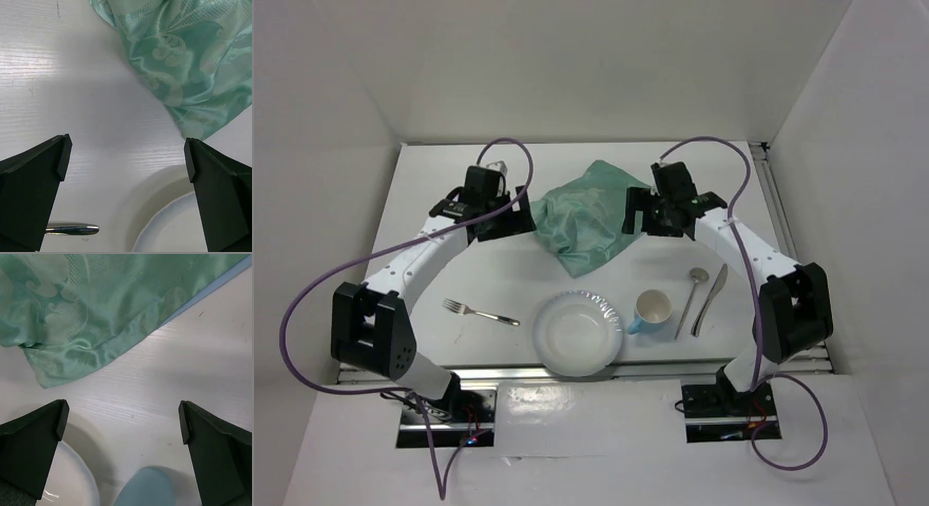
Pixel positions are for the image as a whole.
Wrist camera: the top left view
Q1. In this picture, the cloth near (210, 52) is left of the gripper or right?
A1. right

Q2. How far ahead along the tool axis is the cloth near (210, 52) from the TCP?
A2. approx. 10.6 cm

